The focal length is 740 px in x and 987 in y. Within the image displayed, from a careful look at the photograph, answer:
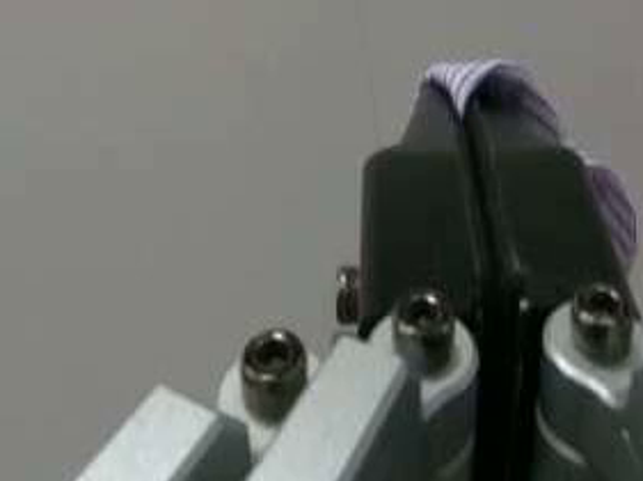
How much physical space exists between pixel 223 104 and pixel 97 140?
0.387 feet

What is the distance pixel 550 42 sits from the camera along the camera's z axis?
724 millimetres

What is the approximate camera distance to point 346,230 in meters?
0.712

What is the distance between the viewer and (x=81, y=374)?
703 mm

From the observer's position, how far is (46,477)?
702 millimetres

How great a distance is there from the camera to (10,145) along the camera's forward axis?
2.301ft

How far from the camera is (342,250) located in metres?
0.715

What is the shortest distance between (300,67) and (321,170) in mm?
77

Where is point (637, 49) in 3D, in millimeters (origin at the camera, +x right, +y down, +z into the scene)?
(325, -147, 728)

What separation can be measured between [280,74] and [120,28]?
0.504 ft

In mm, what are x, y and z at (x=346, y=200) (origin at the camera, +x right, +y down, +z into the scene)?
(25, -30, 713)

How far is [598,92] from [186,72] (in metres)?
0.409

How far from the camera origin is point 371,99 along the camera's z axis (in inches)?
28.29

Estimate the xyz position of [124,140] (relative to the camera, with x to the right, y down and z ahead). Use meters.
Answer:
(-0.182, -0.071, 0.707)

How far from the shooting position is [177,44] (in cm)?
70.9

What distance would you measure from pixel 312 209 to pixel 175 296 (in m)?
0.140

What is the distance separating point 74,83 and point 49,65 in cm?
2.6

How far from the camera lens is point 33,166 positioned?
2.304 feet
